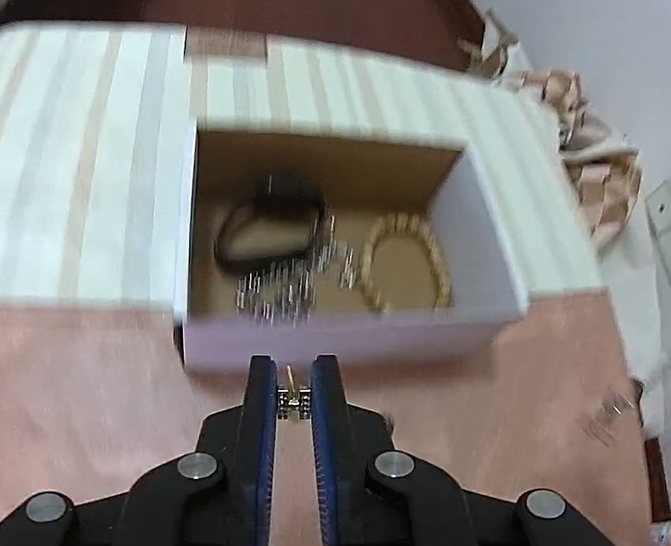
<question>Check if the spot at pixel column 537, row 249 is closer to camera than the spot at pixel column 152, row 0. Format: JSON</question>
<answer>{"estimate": true}</answer>
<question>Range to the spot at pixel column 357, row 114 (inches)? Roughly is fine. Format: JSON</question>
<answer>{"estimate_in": 16}</answer>
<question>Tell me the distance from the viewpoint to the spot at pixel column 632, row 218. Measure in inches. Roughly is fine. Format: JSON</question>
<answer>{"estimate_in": 31}</answer>
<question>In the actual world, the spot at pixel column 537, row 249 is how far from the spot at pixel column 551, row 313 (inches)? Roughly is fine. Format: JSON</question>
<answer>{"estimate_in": 2}</answer>
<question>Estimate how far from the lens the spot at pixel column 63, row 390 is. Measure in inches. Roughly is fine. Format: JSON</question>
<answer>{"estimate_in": 9}</answer>
